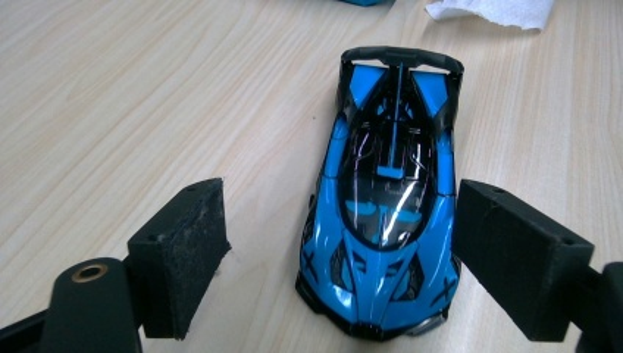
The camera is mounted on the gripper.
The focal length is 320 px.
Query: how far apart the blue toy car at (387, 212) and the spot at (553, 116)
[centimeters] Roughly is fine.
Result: Just about 14 cm.
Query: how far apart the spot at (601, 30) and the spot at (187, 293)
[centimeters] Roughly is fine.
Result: Just about 32 cm.
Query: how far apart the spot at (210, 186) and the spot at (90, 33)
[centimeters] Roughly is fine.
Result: Just about 26 cm.
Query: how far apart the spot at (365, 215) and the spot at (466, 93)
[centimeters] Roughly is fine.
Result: Just about 13 cm.
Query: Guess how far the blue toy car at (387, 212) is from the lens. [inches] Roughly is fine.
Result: Depth: 5 in.
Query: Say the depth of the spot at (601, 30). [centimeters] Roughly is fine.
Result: Close to 23 cm.
